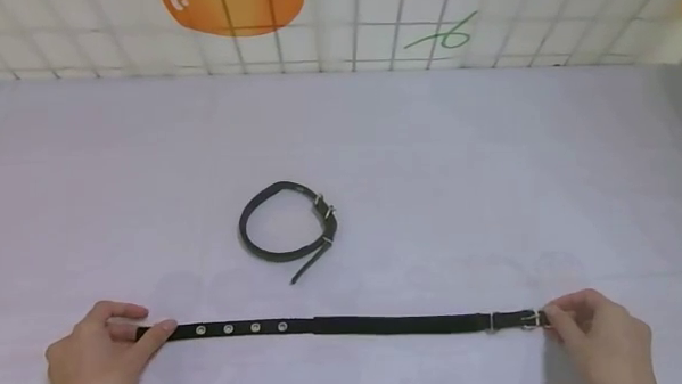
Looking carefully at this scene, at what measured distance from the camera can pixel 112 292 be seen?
64.0cm

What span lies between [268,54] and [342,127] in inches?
5.88

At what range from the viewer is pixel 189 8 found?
25.05 inches

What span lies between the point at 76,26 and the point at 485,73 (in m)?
0.54

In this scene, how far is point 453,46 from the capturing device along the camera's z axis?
722 millimetres

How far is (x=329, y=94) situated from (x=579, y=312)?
420mm

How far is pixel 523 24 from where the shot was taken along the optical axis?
0.69 meters

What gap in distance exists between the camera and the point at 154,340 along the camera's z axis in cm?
59.0

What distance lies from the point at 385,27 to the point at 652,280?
0.45 meters

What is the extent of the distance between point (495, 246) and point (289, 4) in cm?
39.4

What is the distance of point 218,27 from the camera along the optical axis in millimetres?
678

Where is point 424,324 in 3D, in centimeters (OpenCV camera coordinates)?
(8.8, 15.0, 61.3)

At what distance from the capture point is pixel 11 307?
63.9 centimetres

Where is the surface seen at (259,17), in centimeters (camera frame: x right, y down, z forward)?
(-9.9, -23.4, 66.5)

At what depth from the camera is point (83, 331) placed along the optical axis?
54.5cm

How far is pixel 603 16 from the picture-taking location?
0.68 m

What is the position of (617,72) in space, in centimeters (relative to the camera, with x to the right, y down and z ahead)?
(39.6, -18.8, 77.0)
